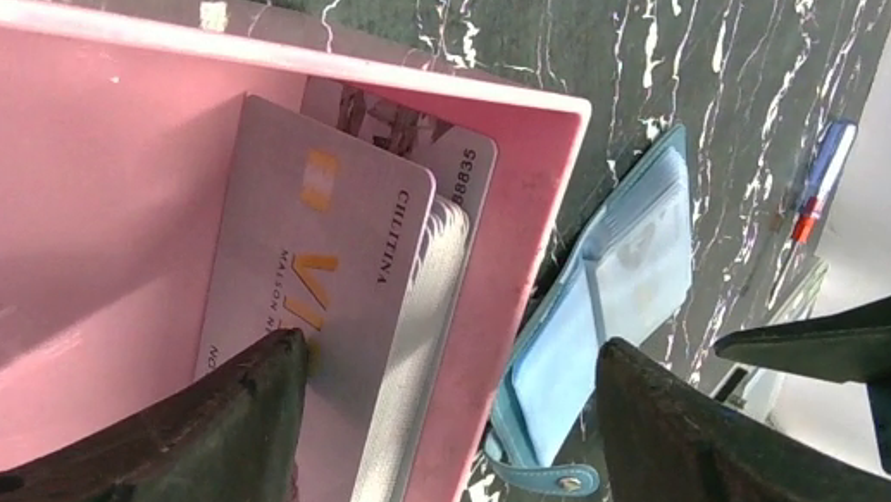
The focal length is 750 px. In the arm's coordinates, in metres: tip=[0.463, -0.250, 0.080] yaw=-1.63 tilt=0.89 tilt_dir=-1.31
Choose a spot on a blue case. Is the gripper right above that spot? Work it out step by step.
Blue case: pixel (621, 287)
Going straight down, the gripper lands at: (446, 344)
Offset right in the picture ≈ 0.167 m
Offset up in the picture ≈ -0.107 m (as if seen from straight overhead; perspective puts the point's pixel above the landing spot)
Picture right, in the arm's axes = (cos(yaw), sin(yaw)) = (cos(-1.63), sin(-1.63)) = (-0.059, -0.998)
Picture up, in the arm's axes = (-sin(yaw), cos(yaw)) = (0.998, -0.059)
Move = offset right · picture right + offset up · picture up = 0.167 · (-0.059, -0.998) + (-0.107) · (0.998, -0.059) = (-0.117, -0.160) m
New position = tip + move = (0.463, -0.250) + (-0.117, -0.160) = (0.346, -0.410) m
Distance to move = √((-0.117)² + (-0.160)²) = 0.198 m
Lined up (within 0.02 m)? 0.198 ≥ 0.02, so no
